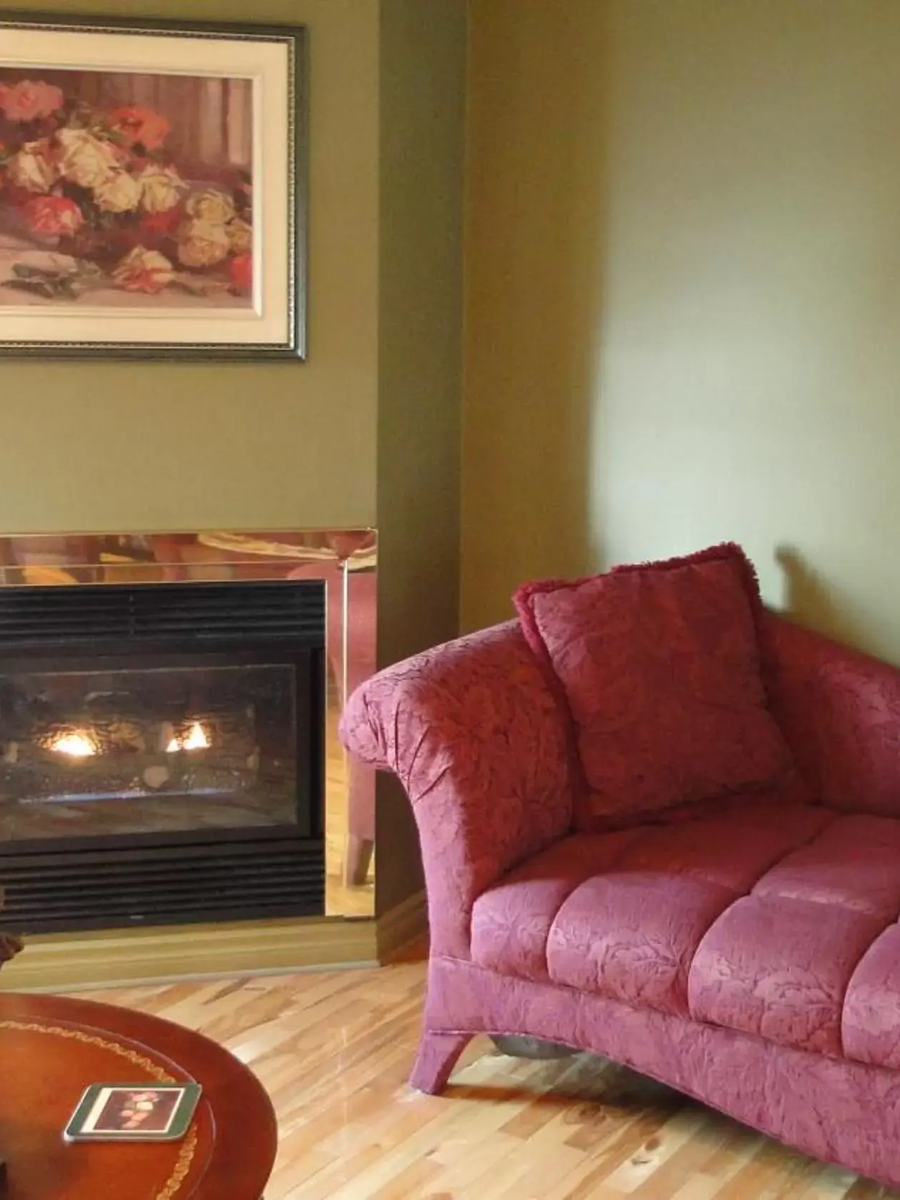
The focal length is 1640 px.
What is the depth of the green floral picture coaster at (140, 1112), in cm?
174.2
